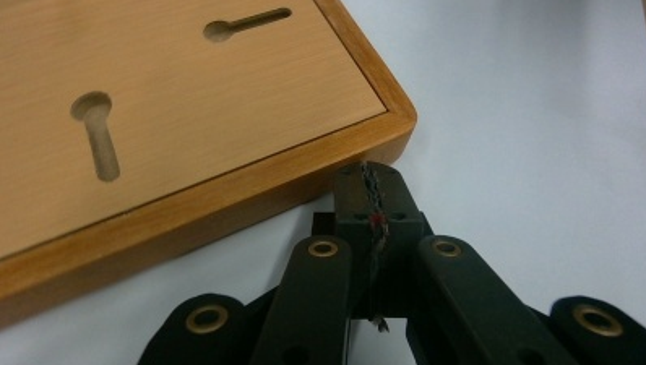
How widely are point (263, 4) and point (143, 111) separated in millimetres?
56

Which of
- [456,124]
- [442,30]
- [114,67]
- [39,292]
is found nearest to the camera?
[39,292]

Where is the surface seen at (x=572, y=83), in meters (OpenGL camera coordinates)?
(0.102, 0.041, -0.141)

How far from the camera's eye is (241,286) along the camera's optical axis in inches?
4.07

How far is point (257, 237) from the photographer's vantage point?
11.0cm

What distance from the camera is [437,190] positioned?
11.9 cm

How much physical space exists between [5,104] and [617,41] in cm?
23.1

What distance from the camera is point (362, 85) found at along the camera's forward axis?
0.110 m

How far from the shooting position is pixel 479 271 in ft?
0.203

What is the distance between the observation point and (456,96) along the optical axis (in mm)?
136

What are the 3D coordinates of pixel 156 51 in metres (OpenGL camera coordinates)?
(-0.053, 0.042, -0.113)

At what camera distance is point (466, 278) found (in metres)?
0.060

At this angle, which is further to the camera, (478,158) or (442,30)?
(442,30)

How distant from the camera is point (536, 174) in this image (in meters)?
0.122

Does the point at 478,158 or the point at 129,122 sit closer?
the point at 129,122

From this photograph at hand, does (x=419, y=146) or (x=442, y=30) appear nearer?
(x=419, y=146)

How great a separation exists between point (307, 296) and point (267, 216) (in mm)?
54

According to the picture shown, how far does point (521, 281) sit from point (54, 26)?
169 mm

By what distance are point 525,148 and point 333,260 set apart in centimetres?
9.9

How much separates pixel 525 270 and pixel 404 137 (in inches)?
2.21

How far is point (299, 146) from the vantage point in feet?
0.328

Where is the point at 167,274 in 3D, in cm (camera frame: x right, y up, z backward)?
(-4.5, -2.7, -10.4)

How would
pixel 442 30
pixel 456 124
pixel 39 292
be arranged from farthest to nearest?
1. pixel 442 30
2. pixel 456 124
3. pixel 39 292
